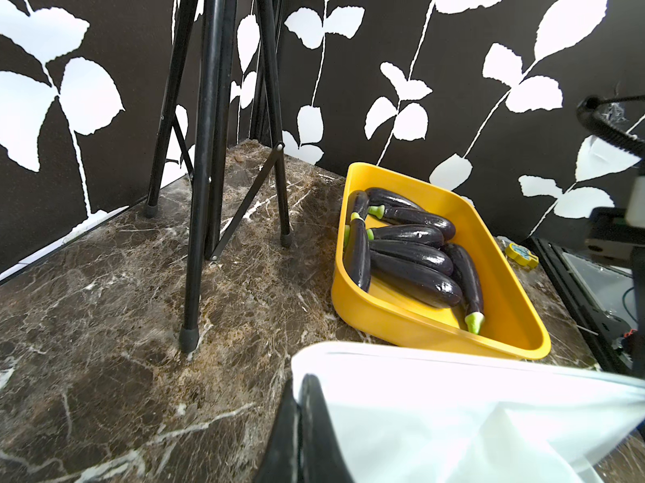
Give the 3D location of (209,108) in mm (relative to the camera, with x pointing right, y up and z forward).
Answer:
(-84, 92, 191)

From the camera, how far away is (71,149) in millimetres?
295

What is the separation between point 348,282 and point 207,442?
18.4 cm

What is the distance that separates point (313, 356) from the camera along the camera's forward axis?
9.2 centimetres

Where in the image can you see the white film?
(461,409)

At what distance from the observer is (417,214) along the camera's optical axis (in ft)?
1.718

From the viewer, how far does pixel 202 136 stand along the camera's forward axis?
19.5cm

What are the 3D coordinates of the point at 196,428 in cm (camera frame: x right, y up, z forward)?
(-10.7, -14.7, 22.2)

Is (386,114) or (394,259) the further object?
(386,114)

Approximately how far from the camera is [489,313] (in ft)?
1.312

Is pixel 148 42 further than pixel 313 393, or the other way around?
pixel 148 42

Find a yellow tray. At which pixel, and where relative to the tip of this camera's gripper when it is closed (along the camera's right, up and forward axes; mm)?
(419, 321), offset (106, -28, 193)

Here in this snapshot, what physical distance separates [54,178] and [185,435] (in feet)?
1.004

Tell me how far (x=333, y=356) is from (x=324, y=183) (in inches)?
21.28

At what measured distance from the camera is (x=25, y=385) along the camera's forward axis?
0.663ft

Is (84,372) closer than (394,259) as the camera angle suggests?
Yes

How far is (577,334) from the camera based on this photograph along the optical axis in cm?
46.9

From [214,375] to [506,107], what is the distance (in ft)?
2.280

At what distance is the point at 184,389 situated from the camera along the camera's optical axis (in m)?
0.239
